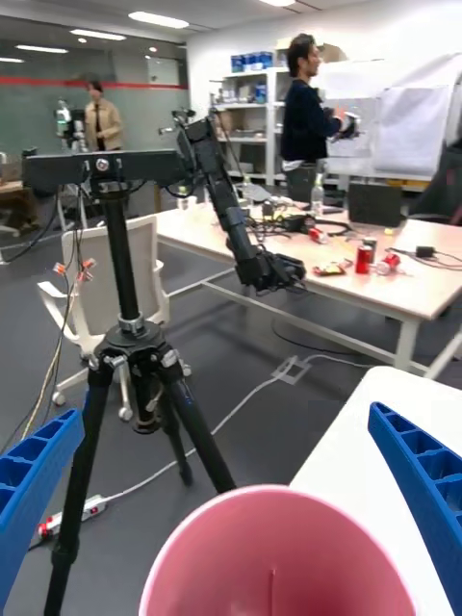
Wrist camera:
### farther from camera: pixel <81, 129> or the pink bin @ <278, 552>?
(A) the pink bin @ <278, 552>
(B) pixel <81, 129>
(B)

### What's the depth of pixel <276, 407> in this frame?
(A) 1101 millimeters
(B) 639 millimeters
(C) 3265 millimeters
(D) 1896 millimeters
(D)

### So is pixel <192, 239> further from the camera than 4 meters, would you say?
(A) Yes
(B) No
(B)

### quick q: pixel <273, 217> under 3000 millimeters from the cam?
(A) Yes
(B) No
(A)

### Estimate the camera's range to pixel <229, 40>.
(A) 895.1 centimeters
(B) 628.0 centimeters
(B)

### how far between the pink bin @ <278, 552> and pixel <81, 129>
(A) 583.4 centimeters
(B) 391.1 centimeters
(A)

